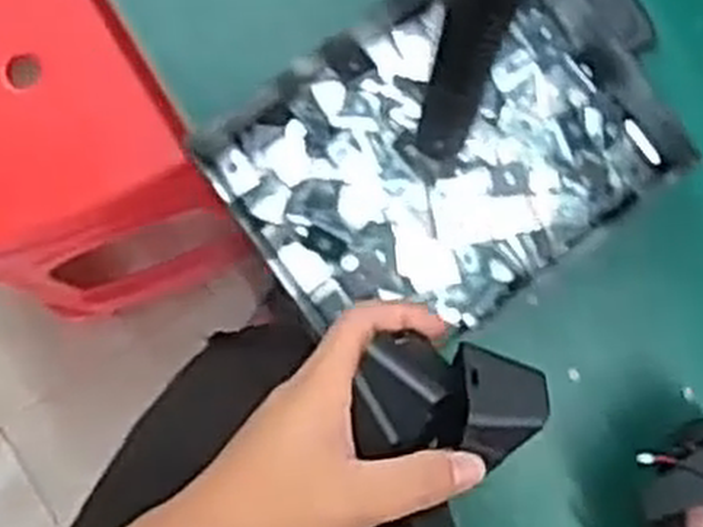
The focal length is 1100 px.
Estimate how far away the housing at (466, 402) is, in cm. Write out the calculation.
Edges: (358, 384), (549, 419)
Real span: about 8.3 cm
Span in pixels = sqrt((549 - 358)^2 + (419 - 384)^2) = 194 px
Depth = focal length * real span / span in pixels = 1100 * 8.3 / 194 = 47.1 cm
